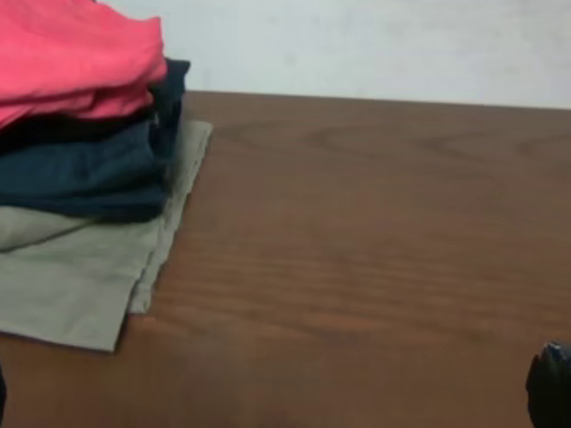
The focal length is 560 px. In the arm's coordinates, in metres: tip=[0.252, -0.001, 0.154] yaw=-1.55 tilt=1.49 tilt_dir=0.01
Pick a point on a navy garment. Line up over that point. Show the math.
Navy garment: at (96, 178)
Spot straight below the gripper: below the image
Offset right in the image: about -0.098 m
Offset up in the image: about 0.226 m
Image right, in the arm's axes = (cos(yaw), sin(yaw)) = (cos(-1.55), sin(-1.55)) = (0.021, -1.000)
Image up, in the arm's axes = (-sin(yaw), cos(yaw)) = (1.000, 0.021)
Move = offset right * image right + offset up * image up = -0.098 * (0.021, -1.000) + 0.226 * (1.000, 0.021) = (0.224, 0.103) m
New position = tip + move = (0.252, -0.001) + (0.224, 0.103) = (0.476, 0.102) m
Length of the move = sqrt(0.224^2 + 0.103^2) = 0.247 m
Lined up to begin with (within 0.02 m)? 0.247 >= 0.02, so no
